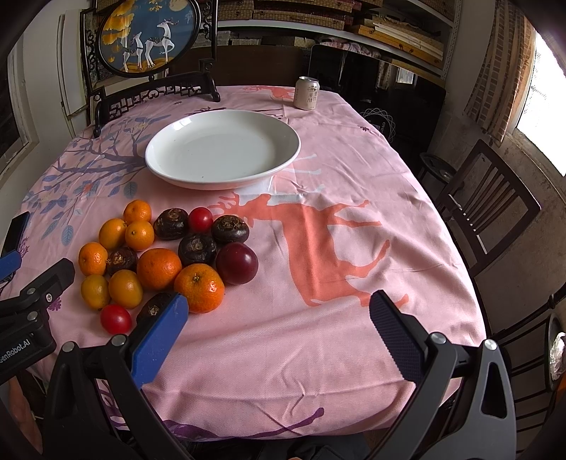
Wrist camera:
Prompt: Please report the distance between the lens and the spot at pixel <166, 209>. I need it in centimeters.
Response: around 25.8 centimeters

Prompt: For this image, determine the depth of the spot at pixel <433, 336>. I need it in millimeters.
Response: around 61 millimeters

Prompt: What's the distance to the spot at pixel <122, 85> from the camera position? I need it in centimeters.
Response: around 88.1 centimeters

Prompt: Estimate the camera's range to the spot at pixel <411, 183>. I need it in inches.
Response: around 13.4 inches

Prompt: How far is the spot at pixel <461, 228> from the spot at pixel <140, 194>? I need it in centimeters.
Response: around 94.8 centimeters

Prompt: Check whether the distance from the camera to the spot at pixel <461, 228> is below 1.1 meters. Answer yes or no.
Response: yes

